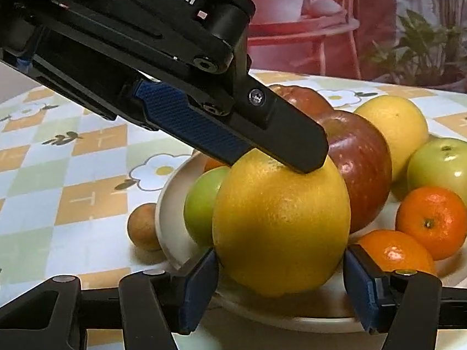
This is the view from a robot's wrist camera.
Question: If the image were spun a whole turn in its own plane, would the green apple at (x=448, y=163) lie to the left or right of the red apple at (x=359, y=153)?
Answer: right

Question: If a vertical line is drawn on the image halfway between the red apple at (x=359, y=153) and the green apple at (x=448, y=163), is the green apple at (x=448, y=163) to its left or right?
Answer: right

